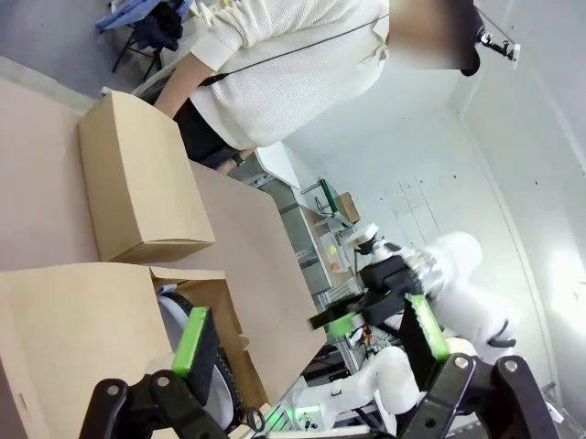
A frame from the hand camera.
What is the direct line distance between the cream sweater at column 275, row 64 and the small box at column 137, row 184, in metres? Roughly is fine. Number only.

0.48

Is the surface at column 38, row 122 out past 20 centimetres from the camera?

Yes.

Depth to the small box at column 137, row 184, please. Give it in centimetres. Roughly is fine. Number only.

41

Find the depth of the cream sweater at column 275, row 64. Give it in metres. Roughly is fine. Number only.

0.72

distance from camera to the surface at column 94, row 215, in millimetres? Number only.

414

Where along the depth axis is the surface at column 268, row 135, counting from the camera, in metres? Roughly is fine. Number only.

0.88

